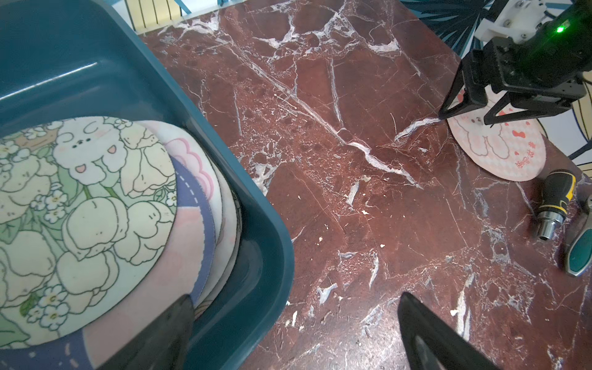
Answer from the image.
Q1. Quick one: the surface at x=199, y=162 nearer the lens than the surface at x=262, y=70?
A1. yes

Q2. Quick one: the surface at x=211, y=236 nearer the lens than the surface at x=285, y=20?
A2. yes

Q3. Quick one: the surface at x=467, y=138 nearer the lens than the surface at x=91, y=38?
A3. no

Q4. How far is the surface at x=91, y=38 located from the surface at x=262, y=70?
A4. 19.2 centimetres

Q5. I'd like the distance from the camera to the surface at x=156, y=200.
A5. 18.2 centimetres

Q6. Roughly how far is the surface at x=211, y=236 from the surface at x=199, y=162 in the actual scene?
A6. 6.7 centimetres

